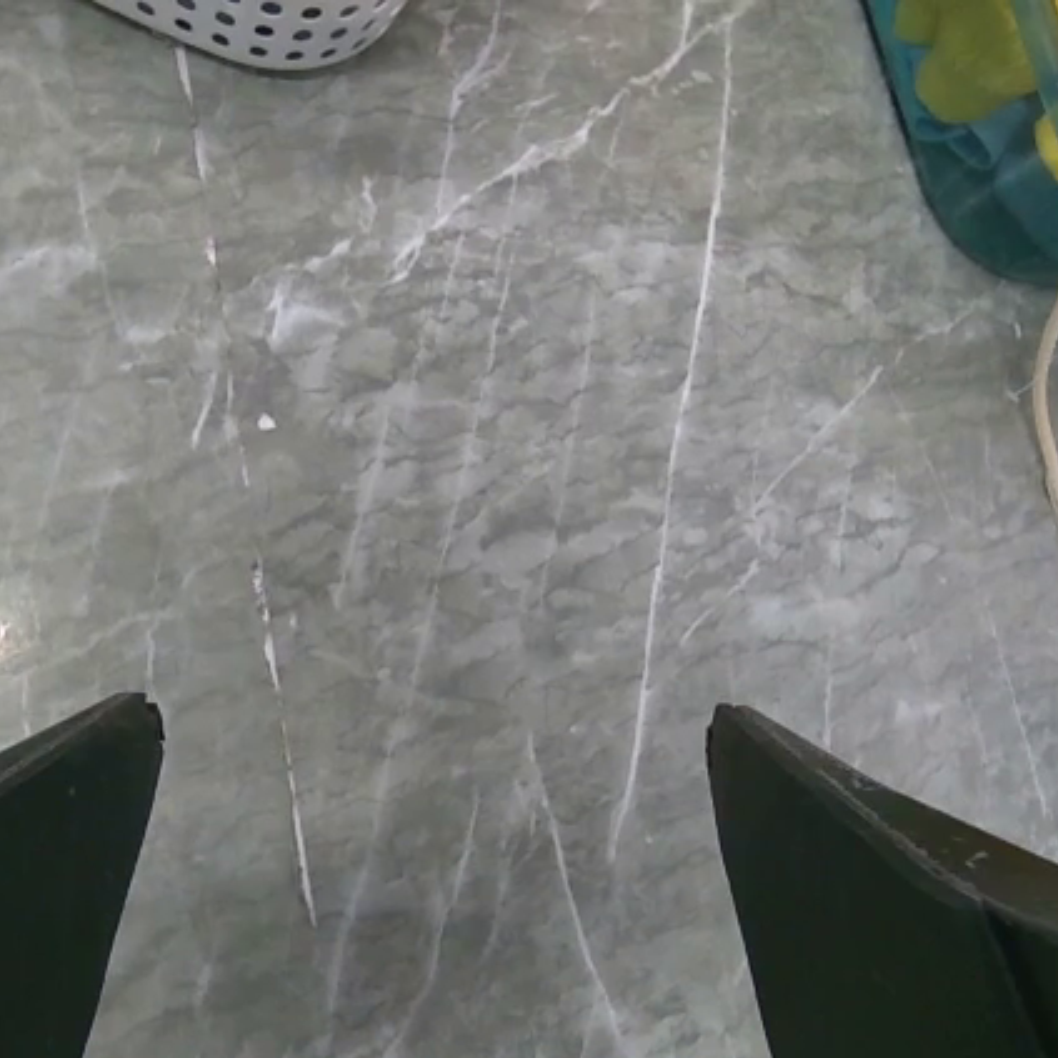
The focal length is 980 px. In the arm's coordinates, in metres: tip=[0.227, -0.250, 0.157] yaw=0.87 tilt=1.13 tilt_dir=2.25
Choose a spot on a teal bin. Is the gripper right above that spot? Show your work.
Teal bin: pixel (1001, 213)
Going straight down, the gripper lands at: (259, 765)
Offset right in the image ≈ 0.273 m
Offset up in the image ≈ 0.224 m
Image right, in the arm's axes = (cos(yaw), sin(yaw)) = (cos(0.87), sin(0.87)) = (0.645, 0.764)
Image up, in the arm's axes = (-sin(yaw), cos(yaw)) = (-0.764, 0.645)
Move = offset right · image right + offset up · image up = 0.273 · (0.645, 0.764) + 0.224 · (-0.764, 0.645) = (0.005, 0.353) m
Goal = tip + move = (0.227, -0.250) + (0.005, 0.353) = (0.232, 0.103) m
Length of the move = √(0.005² + 0.353²) = 0.353 m
Lined up (within 0.02 m)? 0.353 ≥ 0.02, so no
